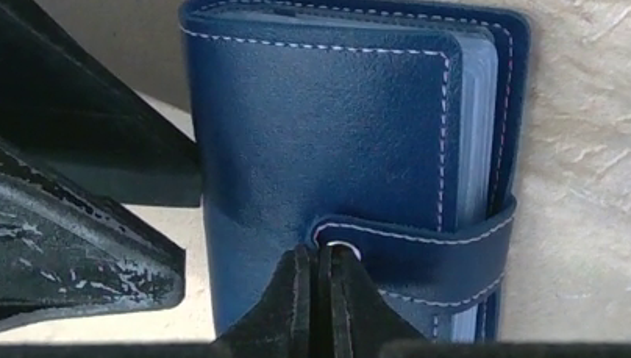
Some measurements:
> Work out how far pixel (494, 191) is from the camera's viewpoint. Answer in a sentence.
The camera is separated from pixel (494, 191) by 0.156 meters.
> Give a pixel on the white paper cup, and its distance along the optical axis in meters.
There isn't a white paper cup in this view.
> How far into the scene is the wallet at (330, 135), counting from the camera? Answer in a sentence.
The wallet at (330, 135) appears at a camera distance of 0.142 meters.
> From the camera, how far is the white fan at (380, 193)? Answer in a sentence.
I don't see a white fan.
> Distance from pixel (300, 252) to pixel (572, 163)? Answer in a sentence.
Pixel (300, 252) lies at a distance from pixel (572, 163) of about 0.066 meters.
